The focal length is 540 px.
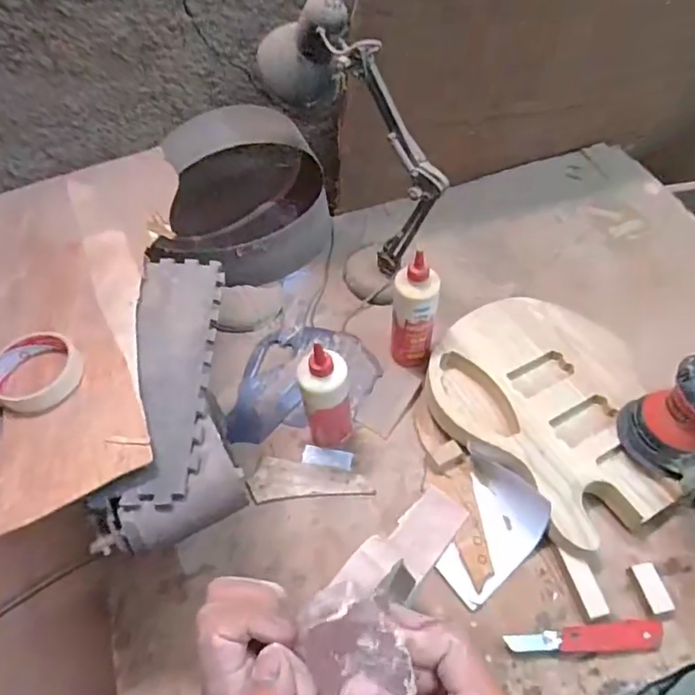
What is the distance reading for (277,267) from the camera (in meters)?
0.988

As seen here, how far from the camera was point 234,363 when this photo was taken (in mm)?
910

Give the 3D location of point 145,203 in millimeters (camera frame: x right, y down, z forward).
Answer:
(-265, -188, 705)

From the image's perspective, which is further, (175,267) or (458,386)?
(458,386)

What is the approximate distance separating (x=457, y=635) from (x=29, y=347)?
20.61 inches

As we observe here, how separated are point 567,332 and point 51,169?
889 millimetres

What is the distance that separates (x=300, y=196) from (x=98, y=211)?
46.4 centimetres

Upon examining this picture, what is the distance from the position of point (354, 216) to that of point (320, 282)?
178mm

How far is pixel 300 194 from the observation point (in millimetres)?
1086

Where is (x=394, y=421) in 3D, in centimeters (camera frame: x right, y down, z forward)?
(7.2, 11.4, 83.2)

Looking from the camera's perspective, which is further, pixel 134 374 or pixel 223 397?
pixel 223 397

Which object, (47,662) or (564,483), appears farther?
(47,662)

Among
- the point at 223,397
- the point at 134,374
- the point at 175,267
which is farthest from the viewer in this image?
the point at 223,397

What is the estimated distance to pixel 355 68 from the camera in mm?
704

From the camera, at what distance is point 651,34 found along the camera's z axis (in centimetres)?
138.9

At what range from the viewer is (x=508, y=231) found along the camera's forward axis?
1.108m

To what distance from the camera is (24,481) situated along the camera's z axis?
19.25 inches

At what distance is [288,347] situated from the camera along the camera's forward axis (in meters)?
0.909

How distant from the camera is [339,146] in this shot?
0.968 metres

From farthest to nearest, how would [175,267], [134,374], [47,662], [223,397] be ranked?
[47,662]
[223,397]
[175,267]
[134,374]

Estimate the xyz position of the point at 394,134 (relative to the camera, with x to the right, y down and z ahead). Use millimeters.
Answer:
(63, -290, 735)

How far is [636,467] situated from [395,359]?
38.0 centimetres

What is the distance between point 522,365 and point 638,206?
1.561 feet
